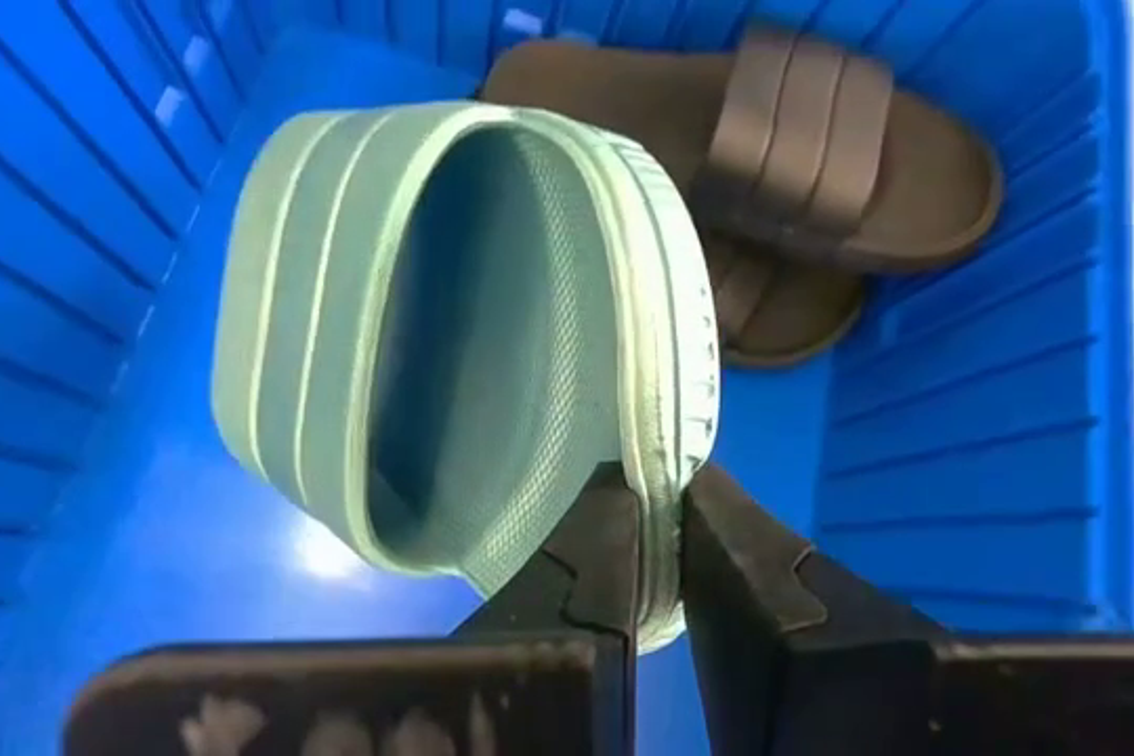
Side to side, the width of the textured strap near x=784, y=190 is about 7.4 centimetres.
